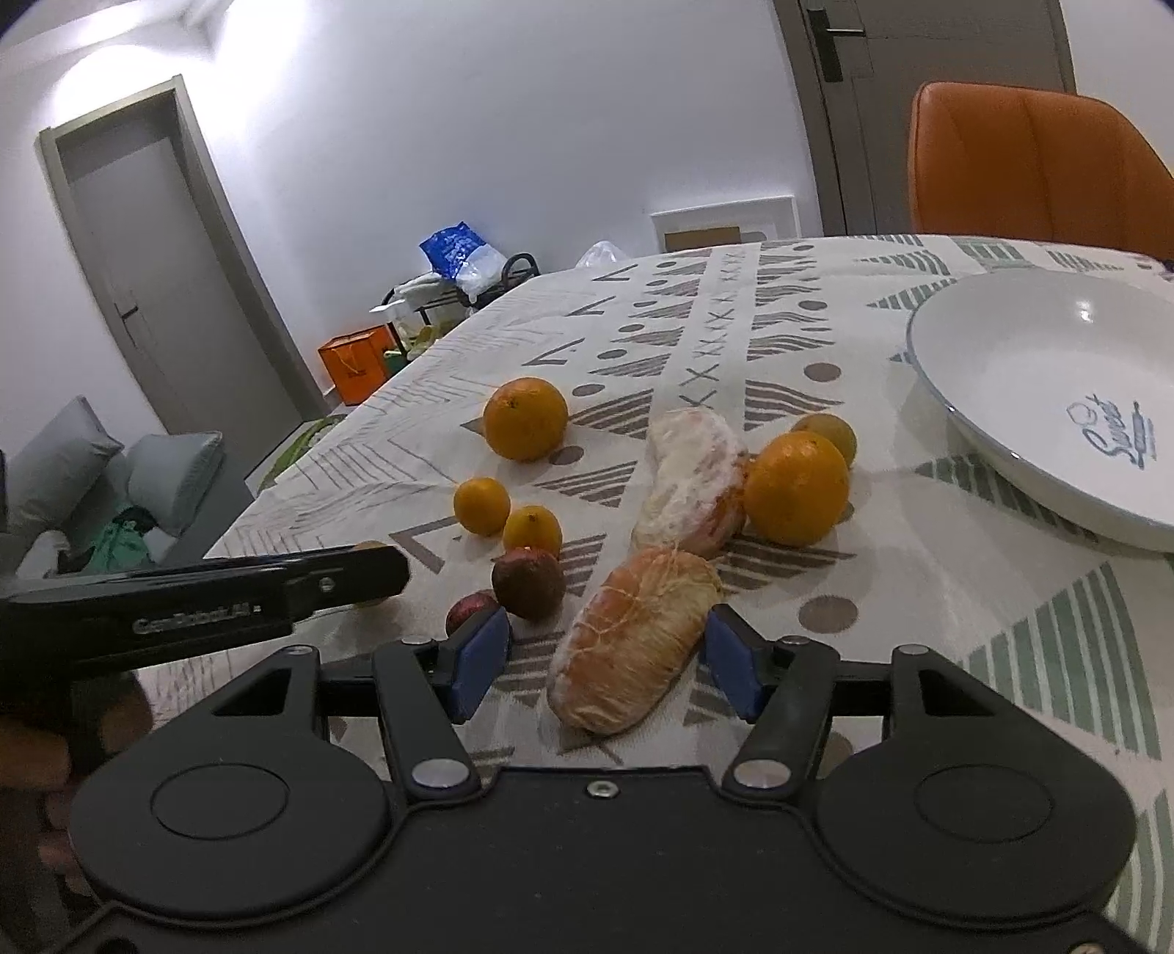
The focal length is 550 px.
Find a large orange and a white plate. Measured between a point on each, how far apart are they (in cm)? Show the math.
Large orange: pixel (523, 419), depth ≈ 26.5 cm
White plate: pixel (1054, 369), depth ≈ 20.4 cm
Difference across the image ≈ 27.0 cm
Depth difference = 26.5 - 20.4 = 6.1 cm
Total distance = √(difference across the image² + depth difference²) = √(27.0² + 6.1²) = 27.7 cm
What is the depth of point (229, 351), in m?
2.181
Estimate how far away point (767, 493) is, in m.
0.177
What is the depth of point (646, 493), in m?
0.235
